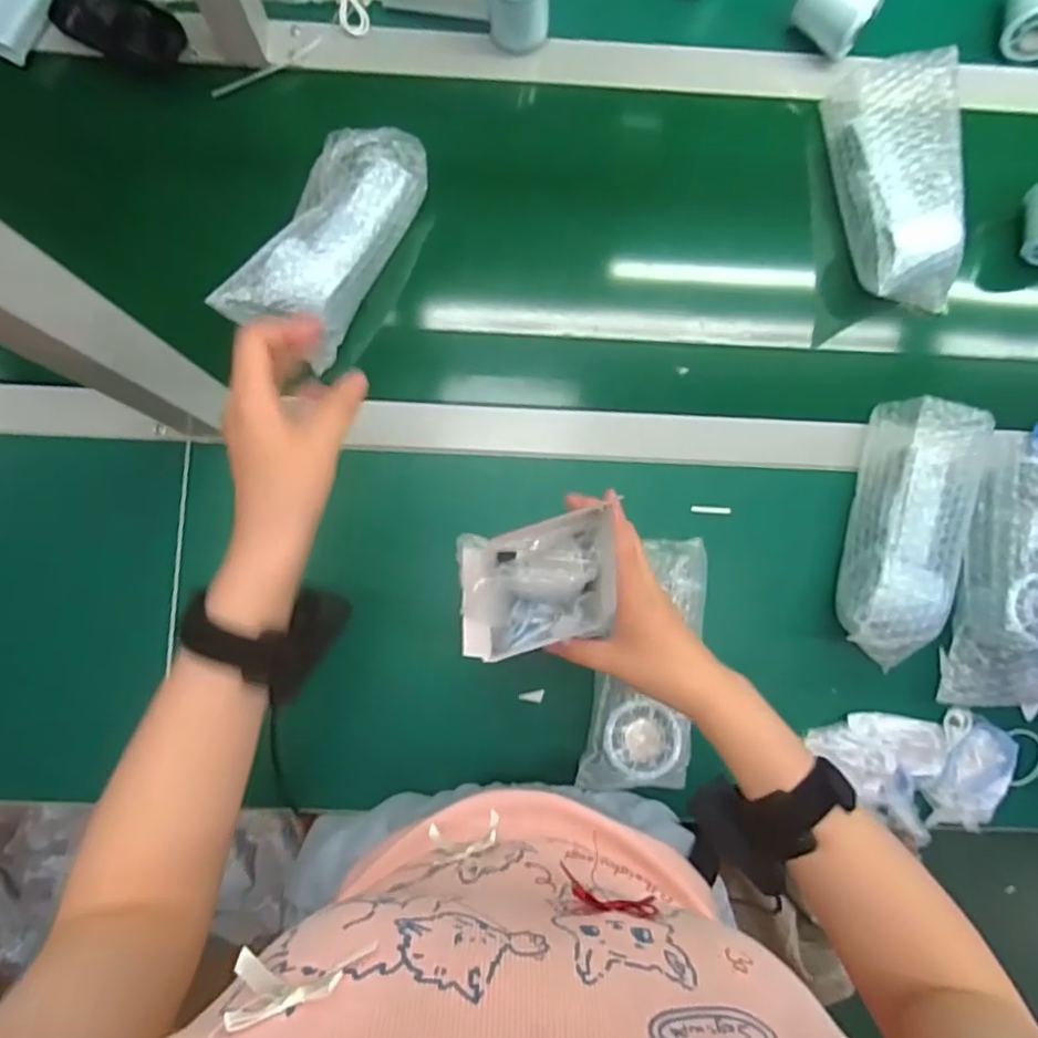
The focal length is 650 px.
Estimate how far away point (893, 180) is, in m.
0.522
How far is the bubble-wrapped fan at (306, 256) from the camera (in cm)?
52.4
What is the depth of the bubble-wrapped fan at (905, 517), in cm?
52.3
